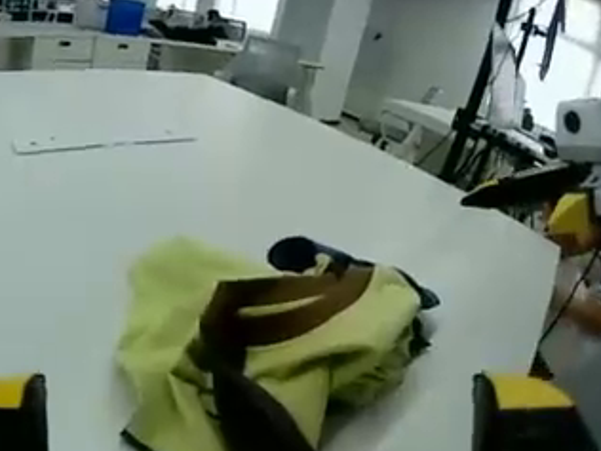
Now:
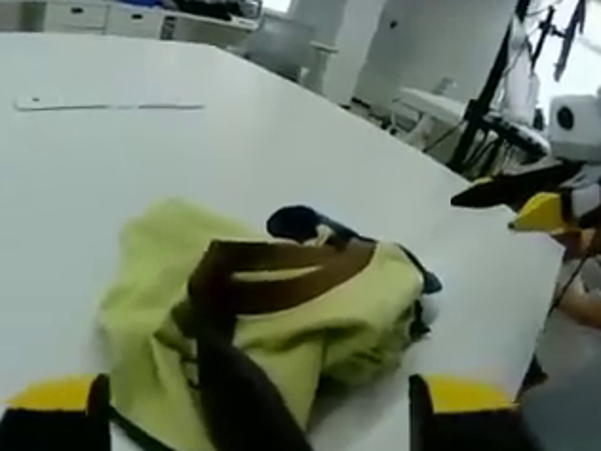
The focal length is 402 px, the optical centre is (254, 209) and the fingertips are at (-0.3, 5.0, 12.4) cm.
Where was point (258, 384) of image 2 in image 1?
[271, 410]
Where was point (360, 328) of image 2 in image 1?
[363, 351]
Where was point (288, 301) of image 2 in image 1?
[294, 331]
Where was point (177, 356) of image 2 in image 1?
[194, 390]
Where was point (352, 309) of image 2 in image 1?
[355, 334]
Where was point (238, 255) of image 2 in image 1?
[244, 292]
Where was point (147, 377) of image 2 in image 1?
[167, 410]
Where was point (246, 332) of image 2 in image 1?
[256, 362]
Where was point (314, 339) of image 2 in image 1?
[321, 365]
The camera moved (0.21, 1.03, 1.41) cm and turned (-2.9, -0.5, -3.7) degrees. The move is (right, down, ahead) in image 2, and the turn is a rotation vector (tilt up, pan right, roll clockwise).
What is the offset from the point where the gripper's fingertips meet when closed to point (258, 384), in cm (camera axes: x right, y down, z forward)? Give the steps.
Same point in image 1: (271, 410)
Lens distortion: too large to triangulate
Estimated depth ≈ 16.5 cm
Right of the camera ≈ 0.2 cm
Down from the camera ≈ 7.7 cm
Offset = (right, down, depth) - fingertips = (0.2, 7.7, 16.5) - (-0.3, 5.0, 12.4) = (0.5, 2.7, 4.1) cm
Between the fingers? no
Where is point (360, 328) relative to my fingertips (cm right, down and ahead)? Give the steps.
Same point in image 1: (363, 351)
Lens distortion: too large to triangulate
Estimated depth ≈ 19.7 cm
Right of the camera ≈ 5.5 cm
Down from the camera ≈ 6.2 cm
Offset = (right, down, depth) - fingertips = (5.5, 6.2, 19.7) - (-0.3, 5.0, 12.4) = (5.8, 1.2, 7.3) cm
Between the fingers? no
